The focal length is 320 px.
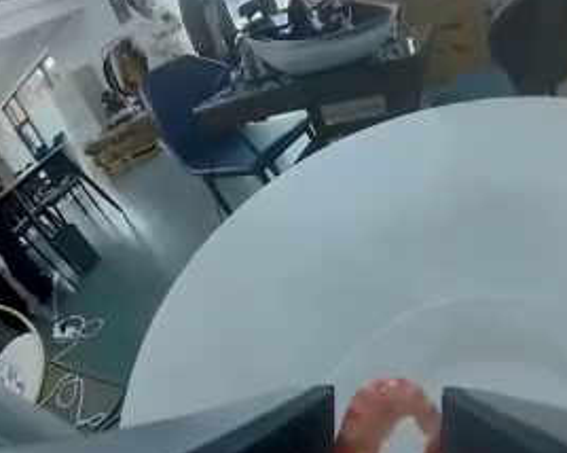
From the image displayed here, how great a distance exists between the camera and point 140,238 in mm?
2156

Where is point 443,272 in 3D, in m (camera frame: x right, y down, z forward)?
(0.085, 0.025, 0.155)

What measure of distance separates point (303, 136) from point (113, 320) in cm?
126.8

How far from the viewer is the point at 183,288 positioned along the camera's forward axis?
0.842 ft

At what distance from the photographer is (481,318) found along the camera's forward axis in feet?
0.392

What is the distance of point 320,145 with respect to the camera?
118.9cm

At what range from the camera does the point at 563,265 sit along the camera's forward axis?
0.117m

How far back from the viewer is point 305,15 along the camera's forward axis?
0.694m

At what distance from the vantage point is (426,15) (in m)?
1.909

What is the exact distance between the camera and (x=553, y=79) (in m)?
0.644

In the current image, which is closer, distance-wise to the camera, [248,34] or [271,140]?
[248,34]

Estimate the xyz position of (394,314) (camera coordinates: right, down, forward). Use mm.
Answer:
(55, 46, 152)

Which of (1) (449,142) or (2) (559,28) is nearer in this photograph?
(1) (449,142)

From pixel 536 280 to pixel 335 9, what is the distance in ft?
2.629

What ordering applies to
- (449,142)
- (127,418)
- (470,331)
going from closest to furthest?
(470,331) → (127,418) → (449,142)

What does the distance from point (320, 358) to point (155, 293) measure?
1.570 meters

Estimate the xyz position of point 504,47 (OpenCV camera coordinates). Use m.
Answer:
(0.489, -0.440, 0.570)

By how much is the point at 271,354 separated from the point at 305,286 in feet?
0.153

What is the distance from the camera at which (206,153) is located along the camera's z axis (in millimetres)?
1266

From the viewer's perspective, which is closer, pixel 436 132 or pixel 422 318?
pixel 422 318

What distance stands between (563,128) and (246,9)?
0.856 m

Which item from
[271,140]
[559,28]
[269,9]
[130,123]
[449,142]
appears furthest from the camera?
[130,123]

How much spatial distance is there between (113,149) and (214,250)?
4.496m
